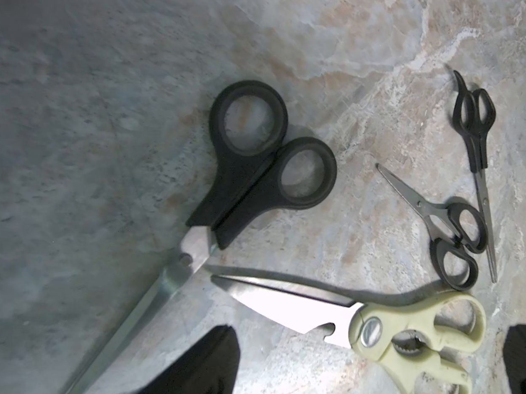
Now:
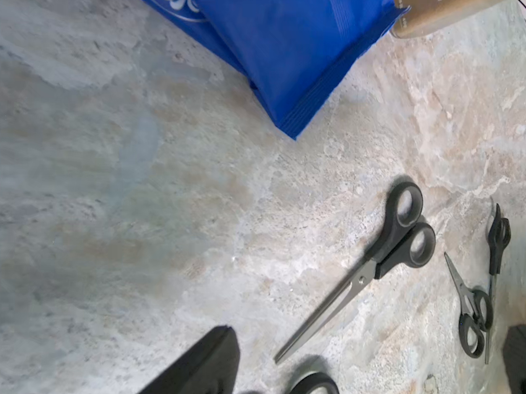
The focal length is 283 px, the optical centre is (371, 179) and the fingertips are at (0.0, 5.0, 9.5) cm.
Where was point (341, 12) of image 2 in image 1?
out of view
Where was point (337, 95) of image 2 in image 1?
out of view
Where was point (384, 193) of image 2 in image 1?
[197, 114]
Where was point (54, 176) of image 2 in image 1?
out of view
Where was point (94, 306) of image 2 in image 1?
out of view
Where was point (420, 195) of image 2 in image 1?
[277, 99]
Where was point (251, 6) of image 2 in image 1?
out of view
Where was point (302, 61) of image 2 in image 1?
out of view
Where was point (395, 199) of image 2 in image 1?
[218, 116]
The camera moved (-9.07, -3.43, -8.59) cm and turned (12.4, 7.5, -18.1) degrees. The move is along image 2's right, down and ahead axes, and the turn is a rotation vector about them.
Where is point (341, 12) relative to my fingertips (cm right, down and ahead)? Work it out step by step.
Same point in image 1: out of view, so can't triangulate
Estimated depth ≈ 14.7 cm
Right of the camera ≈ -1.6 cm
Down from the camera ≈ -8.2 cm
From the fingertips = (right, down, depth) − fingertips = (-1.6, -8.2, 14.7) − (0.0, 5.0, 9.5) = (-1.6, -13.2, 5.2) cm
Is that point where the fingertips would close? no
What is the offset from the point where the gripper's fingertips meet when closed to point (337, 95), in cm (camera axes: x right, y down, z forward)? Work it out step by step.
Same point in image 1: out of view, so can't triangulate
Estimated depth ≈ 17.3 cm
Right of the camera ≈ -2.1 cm
Down from the camera ≈ -4.8 cm
From the fingertips = (right, down, depth) − fingertips = (-2.1, -4.8, 17.3) − (0.0, 5.0, 9.5) = (-2.1, -9.8, 7.8) cm
Is that point where the fingertips would close? no
